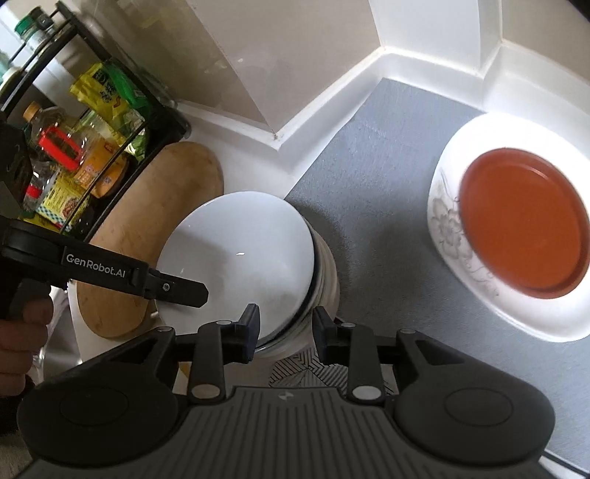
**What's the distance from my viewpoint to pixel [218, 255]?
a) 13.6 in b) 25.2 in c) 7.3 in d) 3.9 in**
c

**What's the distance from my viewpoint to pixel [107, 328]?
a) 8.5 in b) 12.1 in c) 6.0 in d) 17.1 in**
b

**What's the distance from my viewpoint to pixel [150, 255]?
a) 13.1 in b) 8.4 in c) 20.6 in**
a

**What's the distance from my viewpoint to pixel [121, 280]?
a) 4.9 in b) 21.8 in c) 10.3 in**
a

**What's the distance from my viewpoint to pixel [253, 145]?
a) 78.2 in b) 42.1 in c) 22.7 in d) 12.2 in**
d

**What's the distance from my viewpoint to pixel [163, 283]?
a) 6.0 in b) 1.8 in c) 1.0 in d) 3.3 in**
a

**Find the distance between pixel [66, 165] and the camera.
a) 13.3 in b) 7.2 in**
a

